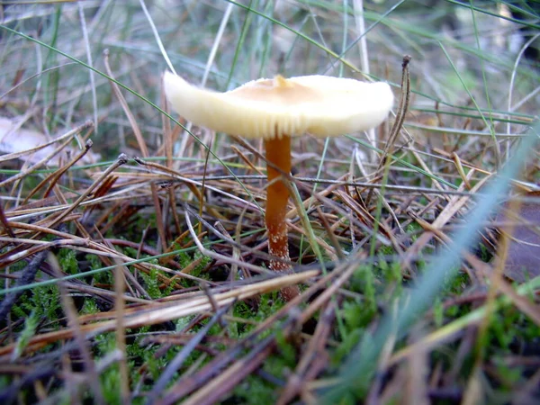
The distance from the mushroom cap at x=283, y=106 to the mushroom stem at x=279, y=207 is 3 cm.
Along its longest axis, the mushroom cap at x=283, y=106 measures 4 cm.
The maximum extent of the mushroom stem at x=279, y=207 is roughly 4 cm.
